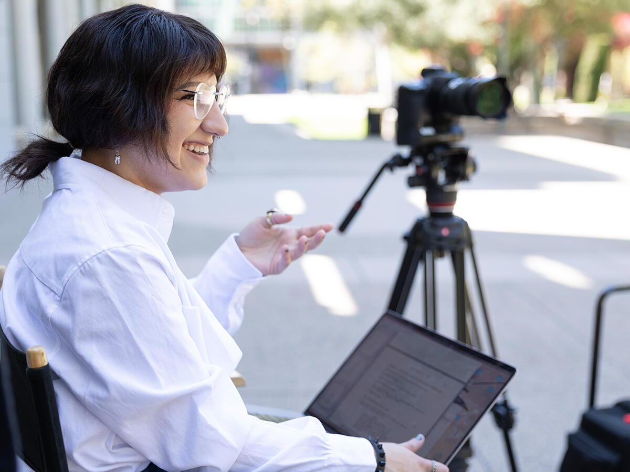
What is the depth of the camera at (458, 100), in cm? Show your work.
Opposite edges: (396, 103), (511, 103)
Physical size ≈ 38.1 cm
Size in the image = 511 − 396 = 115 px
Focal length ≈ 730 px
Depth = focal length × physical size ÷ size in the image = 730 × 38.1 ÷ 115 = 241.9 cm
